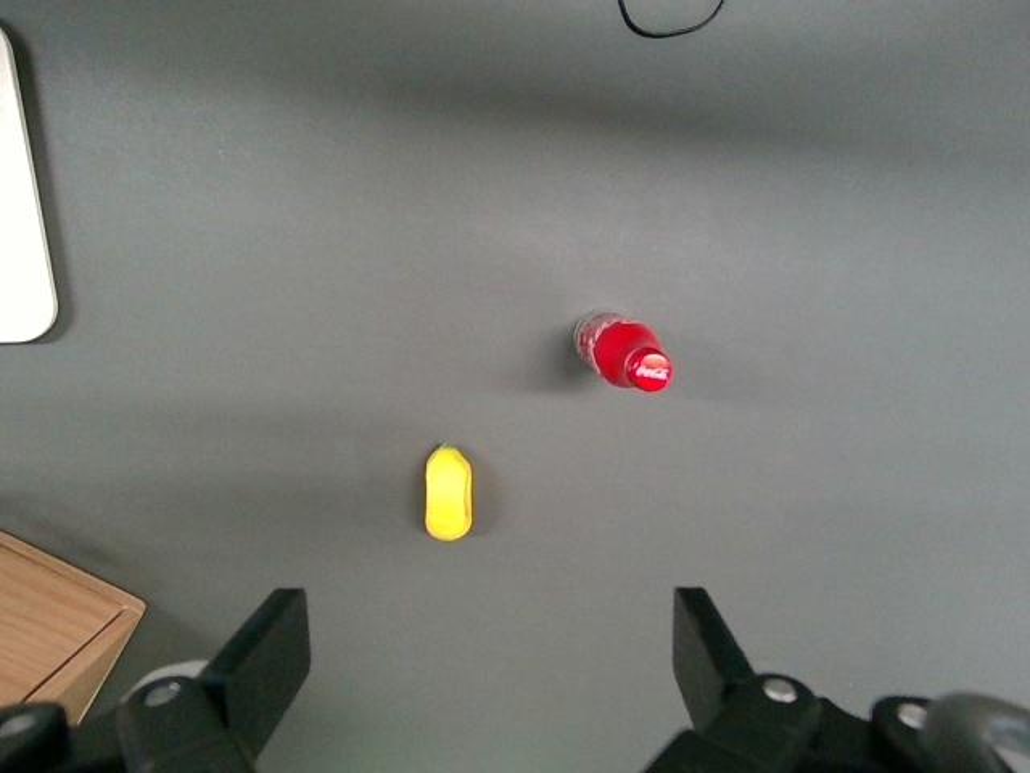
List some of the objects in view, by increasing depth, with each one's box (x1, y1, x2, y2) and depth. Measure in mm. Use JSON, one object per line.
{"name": "red bottle", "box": [575, 312, 673, 393], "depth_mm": 458}
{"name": "yellow object", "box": [425, 444, 473, 541], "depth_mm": 574}

